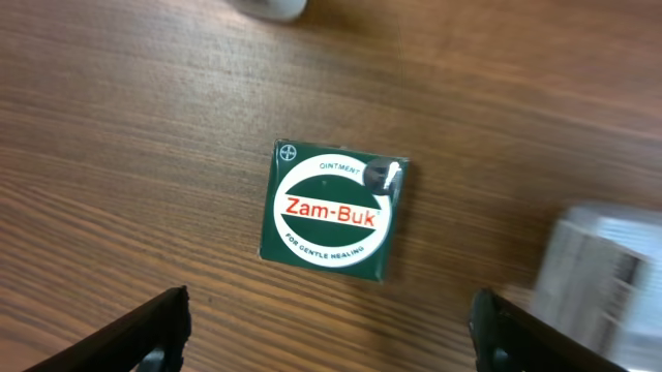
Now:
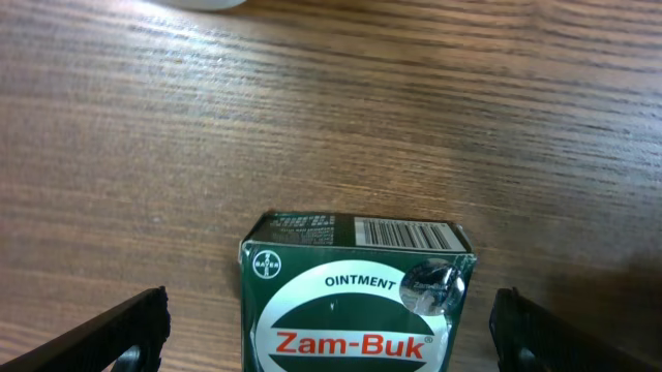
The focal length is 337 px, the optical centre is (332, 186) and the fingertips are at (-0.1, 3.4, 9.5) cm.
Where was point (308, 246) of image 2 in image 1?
[310, 141]
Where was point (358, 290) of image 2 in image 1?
[338, 173]
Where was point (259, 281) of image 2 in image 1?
[282, 162]
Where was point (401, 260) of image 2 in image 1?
[364, 157]
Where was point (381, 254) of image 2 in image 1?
[353, 152]
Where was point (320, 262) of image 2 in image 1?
[318, 154]
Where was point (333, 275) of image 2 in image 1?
[325, 162]
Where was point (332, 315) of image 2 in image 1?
[321, 189]
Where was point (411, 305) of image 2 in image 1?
[368, 186]
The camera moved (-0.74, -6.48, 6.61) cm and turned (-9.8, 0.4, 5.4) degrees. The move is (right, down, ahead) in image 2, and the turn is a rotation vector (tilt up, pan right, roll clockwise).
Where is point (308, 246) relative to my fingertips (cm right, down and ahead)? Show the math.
Match in image 1: (310, 141)
Lens distortion: small
With the camera's turn undone = (310, 141) rotated by (9.8, -0.4, -5.4) degrees = (300, 83)
Shift in y = 83 - 246 = -163 px
Pixels from centre = 83 - 186 = -103 px
Depth = (focal length * move down - pixels from centre * move ahead) / shift = (337 * (-6.48) - (-103) * 6.61) / (-163) = (-2183.76 - (-680.83)) / (-163) = -1502.93 / (-163) = 9.2 cm
Right of the camera = (x - centre x) * depth / focal length = (308 - 332) * 9.2 / 337 = -0.7 cm
Down from the camera = (y - centre y) * depth / focal length = (246 - 186) * 9.2 / 337 = 1.6 cm
From the fingertips = (right, down, depth) - fingertips = (-0.7, 1.6, 9.2) - (-0.1, 3.4, 9.5) = (-0.6, -1.8, -0.3) cm
Would the fingertips close on that exact spot? maybe
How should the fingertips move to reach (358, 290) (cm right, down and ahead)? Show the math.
Match in image 1: (338, 173)
Lens distortion: small
With the camera's turn undone = (338, 173) rotated by (9.8, -0.4, -5.4) degrees = (332, 114)
Shift in y = 114 - 290 = -176 px
Pixels from centre = 114 - 186 = -72 px
Depth = (focal length * move down - pixels from centre * move ahead) / shift = (337 * (-6.48) - (-72) * 6.61) / (-176) = (-2183.76 - (-475.92)) / (-176) = -1707.84 / (-176) = 9.7 cm
Right of the camera = (x - centre x) * depth / focal length = (358 - 332) * 9.7 / 337 = 0.7 cm
Down from the camera = (y - centre y) * depth / focal length = (290 - 186) * 9.7 / 337 = 3.0 cm
From the fingertips = (right, down, depth) - fingertips = (0.7, 3.0, 9.7) - (-0.1, 3.4, 9.5) = (0.8, -0.4, 0.2) cm
Would the fingertips close on that exact spot? yes
